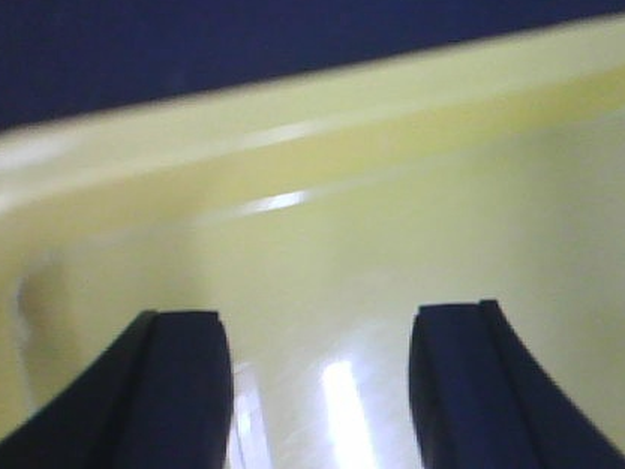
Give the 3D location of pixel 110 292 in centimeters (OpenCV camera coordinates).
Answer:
(-5.3, 1.5, 19.8)

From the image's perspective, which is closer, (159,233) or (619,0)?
(159,233)

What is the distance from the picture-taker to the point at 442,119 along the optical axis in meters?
0.205

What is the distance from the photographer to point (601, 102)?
237 millimetres

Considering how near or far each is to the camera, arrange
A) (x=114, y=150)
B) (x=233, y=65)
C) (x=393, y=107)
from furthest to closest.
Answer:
(x=233, y=65), (x=393, y=107), (x=114, y=150)

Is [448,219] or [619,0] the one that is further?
[619,0]

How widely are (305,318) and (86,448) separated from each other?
0.446ft

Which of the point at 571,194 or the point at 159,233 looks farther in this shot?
the point at 571,194

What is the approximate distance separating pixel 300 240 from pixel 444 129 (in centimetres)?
5.3

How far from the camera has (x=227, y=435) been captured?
110mm

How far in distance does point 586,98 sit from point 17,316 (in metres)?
0.176

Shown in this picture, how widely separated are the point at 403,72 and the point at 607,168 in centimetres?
9.4

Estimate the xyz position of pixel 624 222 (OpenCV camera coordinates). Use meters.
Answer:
(0.103, -0.004, 0.245)

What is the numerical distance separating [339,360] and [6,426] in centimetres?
8.7

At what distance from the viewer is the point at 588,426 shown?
8.4 cm

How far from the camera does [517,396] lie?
88 mm

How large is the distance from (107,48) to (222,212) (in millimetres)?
56

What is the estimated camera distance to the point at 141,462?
8.1 centimetres

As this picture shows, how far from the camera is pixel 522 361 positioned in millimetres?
94

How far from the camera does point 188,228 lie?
204 mm

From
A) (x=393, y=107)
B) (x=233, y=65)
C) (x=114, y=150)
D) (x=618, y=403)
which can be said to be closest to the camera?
(x=114, y=150)

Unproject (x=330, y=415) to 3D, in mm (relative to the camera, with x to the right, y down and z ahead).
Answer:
(5, 50, 211)

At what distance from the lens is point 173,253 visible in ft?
0.665
